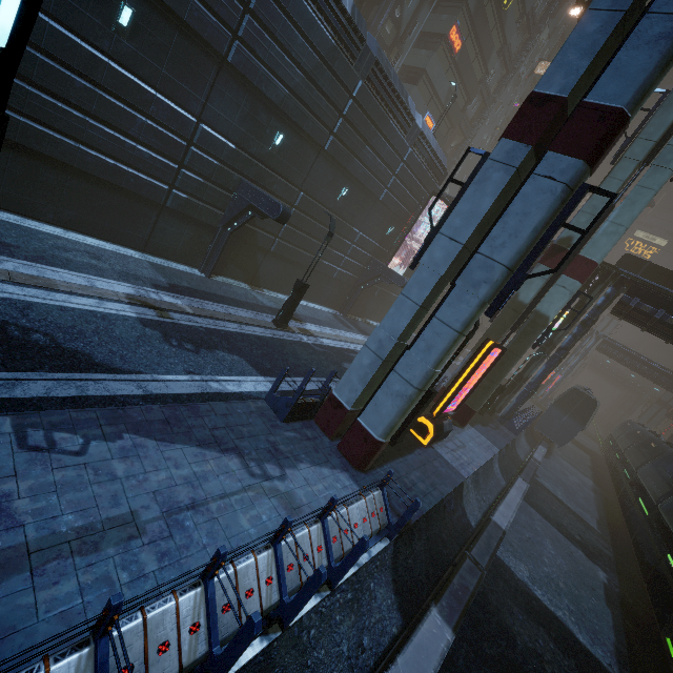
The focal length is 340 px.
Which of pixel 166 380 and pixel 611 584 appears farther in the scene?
pixel 611 584

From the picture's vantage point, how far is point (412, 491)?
33.4 feet

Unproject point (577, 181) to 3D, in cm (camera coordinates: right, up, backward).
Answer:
(517, 333, -721)

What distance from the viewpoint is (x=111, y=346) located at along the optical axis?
8.40 meters

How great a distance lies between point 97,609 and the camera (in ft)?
13.5

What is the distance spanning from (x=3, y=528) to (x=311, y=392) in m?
8.56

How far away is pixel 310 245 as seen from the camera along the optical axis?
2077 centimetres

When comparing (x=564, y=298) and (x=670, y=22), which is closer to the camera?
(x=670, y=22)

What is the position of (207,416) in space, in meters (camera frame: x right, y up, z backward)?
(-3.10, -1.94, -8.10)

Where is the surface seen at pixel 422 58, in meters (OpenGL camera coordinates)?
(7.81, 25.35, -30.67)

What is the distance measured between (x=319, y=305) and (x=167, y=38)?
16132 millimetres

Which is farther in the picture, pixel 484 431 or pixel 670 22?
pixel 484 431

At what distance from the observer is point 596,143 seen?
693 cm

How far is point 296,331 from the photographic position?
16.9 meters

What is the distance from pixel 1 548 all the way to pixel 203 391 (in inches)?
193

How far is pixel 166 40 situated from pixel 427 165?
1806 centimetres

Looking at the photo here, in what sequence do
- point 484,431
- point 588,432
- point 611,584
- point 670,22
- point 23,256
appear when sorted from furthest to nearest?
1. point 588,432
2. point 484,431
3. point 611,584
4. point 23,256
5. point 670,22

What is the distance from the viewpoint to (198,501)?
607 cm

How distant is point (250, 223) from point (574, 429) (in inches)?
1141

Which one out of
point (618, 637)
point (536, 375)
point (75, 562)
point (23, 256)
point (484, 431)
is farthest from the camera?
point (536, 375)

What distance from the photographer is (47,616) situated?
3.83 m

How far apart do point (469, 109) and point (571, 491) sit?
141ft

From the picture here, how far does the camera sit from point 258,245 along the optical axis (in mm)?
18344
